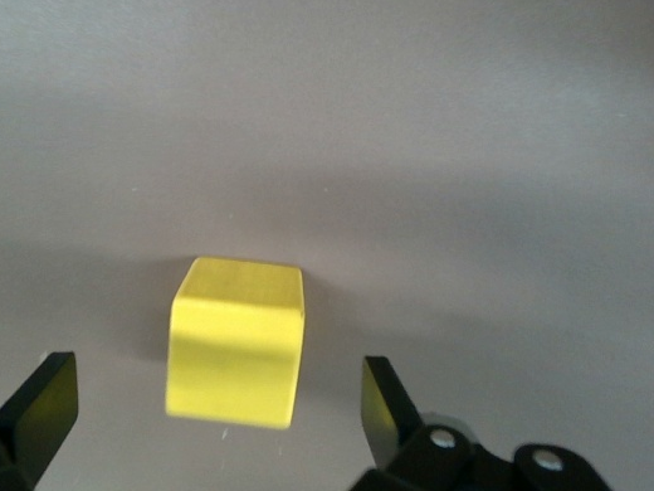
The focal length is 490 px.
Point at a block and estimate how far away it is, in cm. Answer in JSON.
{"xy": [237, 309], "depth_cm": 17.9}
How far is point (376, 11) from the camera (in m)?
0.201
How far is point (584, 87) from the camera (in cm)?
20.3
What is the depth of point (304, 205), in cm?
21.9
